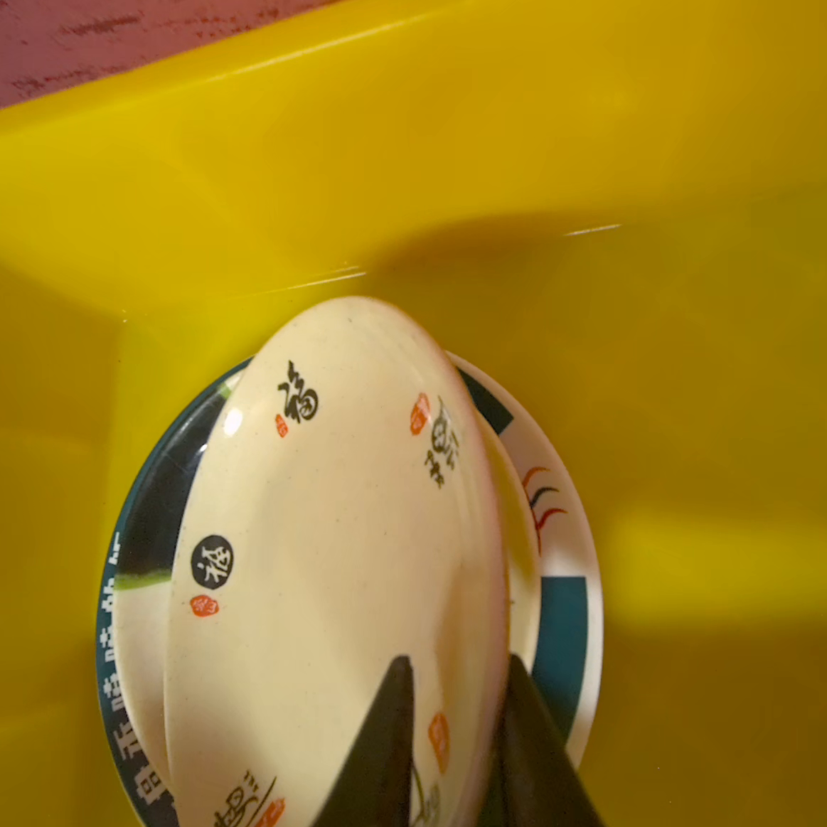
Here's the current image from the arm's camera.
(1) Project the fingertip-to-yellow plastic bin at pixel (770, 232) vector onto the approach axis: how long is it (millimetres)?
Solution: Around 125 mm.
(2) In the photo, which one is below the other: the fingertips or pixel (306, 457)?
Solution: The fingertips.
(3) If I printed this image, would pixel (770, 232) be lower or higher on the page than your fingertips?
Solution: Higher.
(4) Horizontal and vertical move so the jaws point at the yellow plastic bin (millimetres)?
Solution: Right: 118 mm, up: 66 mm.
